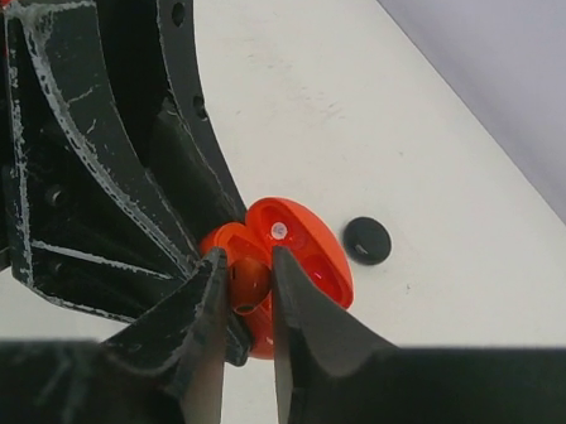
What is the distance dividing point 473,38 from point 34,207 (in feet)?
2.21

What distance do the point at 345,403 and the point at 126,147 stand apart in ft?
0.38

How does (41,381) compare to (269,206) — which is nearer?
(41,381)

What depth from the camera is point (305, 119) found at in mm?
555

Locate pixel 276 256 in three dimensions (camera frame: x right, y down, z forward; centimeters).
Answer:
(-0.2, 1.2, 13.2)

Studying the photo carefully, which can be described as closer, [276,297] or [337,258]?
[276,297]

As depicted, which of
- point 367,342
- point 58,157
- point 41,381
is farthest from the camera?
point 58,157

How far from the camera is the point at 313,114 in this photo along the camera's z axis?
1.851 ft

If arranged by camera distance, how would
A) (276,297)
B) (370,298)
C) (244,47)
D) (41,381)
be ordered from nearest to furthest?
(41,381) → (276,297) → (370,298) → (244,47)

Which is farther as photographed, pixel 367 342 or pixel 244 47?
pixel 244 47

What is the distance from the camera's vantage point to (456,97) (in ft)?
2.30

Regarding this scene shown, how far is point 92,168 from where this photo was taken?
13.6cm

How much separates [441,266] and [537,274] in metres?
0.14

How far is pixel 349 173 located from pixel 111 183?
41.8cm

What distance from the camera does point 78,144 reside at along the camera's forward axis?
0.433ft

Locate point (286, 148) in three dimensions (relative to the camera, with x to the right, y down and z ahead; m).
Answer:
(0.003, -0.067, 0.520)

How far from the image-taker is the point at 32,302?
0.34 m

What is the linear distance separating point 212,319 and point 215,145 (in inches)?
3.34

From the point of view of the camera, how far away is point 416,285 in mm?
494

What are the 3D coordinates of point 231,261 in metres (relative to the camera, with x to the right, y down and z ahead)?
(-0.017, 0.016, 0.158)

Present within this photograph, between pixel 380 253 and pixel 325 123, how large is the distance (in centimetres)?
17.2

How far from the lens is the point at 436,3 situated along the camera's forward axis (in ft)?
2.32

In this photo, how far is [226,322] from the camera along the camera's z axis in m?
0.14
